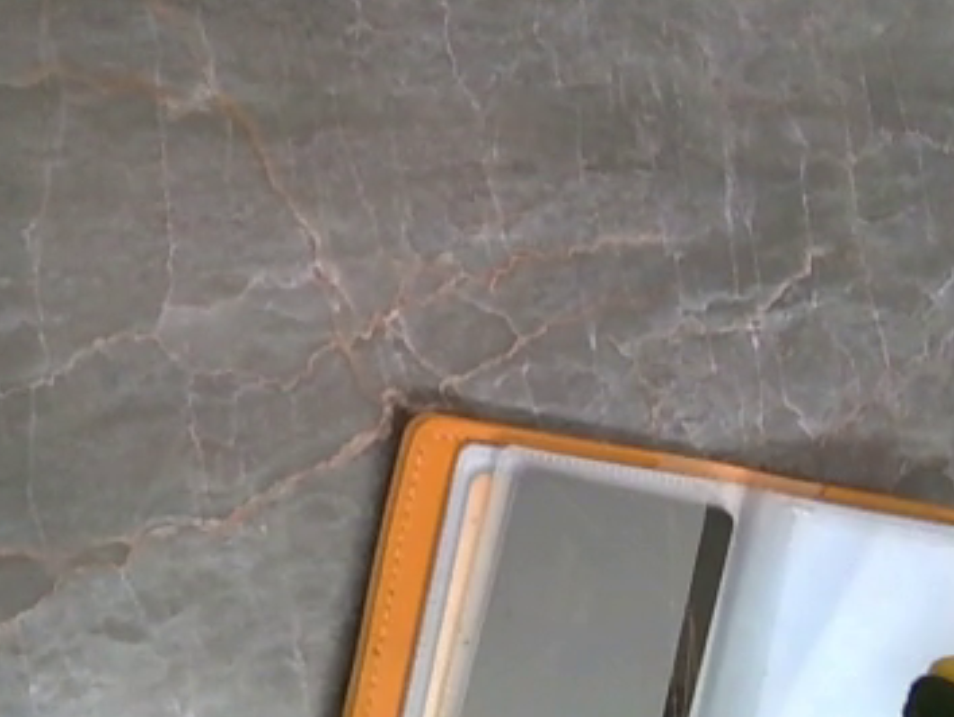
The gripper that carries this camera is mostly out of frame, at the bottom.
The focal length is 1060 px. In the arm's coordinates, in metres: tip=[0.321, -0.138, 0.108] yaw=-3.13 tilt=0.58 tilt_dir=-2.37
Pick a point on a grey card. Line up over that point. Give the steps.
Grey card: at (572, 702)
Going straight down, the gripper lands at: (146, 484)
Gap right in the picture ≈ 0.079 m
Gap up in the picture ≈ -0.050 m
Picture right, in the arm's axes = (cos(yaw), sin(yaw)) = (cos(-3.13), sin(-3.13)) = (-1.000, -0.012)
Picture up, in the arm's axes = (-sin(yaw), cos(yaw)) = (0.012, -1.000)
Move = gap right × picture right + gap up × picture up = 0.079 × (-1.000, -0.012) + (-0.050) × (0.012, -1.000) = (-0.080, 0.049) m
New position = tip + move = (0.321, -0.138) + (-0.080, 0.049) = (0.241, -0.089) m
Distance to move = √((-0.080)² + 0.049²) = 0.094 m
Lined up before the move (within 0.02 m)? 0.094 ≥ 0.02, so no
